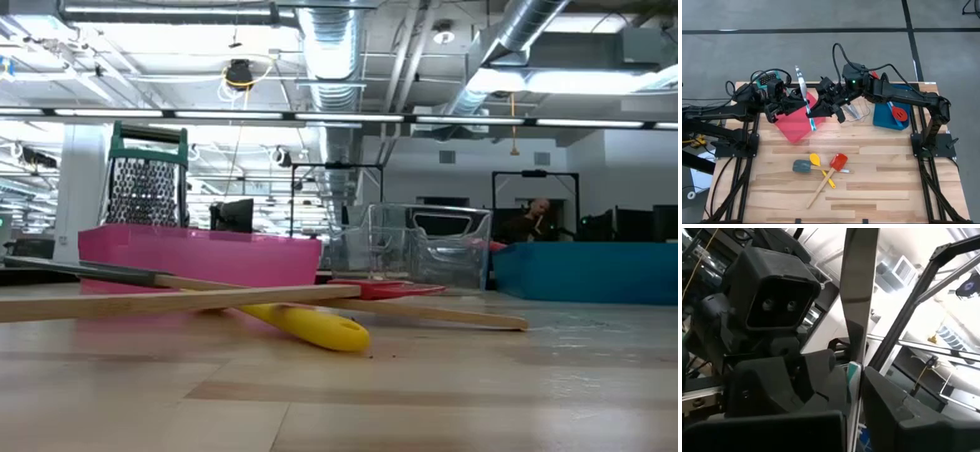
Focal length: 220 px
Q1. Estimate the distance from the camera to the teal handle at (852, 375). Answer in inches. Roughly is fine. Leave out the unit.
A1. 4

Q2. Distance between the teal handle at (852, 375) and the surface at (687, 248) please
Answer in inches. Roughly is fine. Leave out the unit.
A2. 195

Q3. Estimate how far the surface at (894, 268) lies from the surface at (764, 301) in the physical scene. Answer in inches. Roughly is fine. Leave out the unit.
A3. 125

